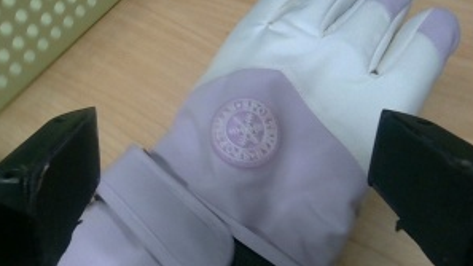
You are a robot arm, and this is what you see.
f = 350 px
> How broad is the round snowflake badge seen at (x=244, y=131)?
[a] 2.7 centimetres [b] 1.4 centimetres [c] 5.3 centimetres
a
